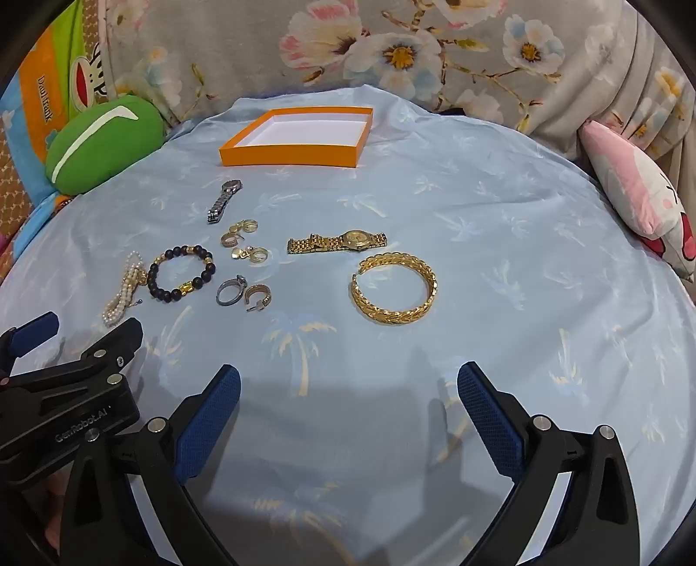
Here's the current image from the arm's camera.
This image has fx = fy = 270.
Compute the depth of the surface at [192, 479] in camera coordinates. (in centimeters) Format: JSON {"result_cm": 9.0}
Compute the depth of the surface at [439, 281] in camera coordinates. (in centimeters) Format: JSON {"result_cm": 18.5}
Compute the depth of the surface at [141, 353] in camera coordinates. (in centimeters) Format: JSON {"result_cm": 13.5}
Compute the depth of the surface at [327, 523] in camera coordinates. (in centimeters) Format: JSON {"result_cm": 8.4}
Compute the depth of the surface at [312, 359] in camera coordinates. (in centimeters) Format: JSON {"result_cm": 14.2}
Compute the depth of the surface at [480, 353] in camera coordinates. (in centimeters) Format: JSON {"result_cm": 14.4}
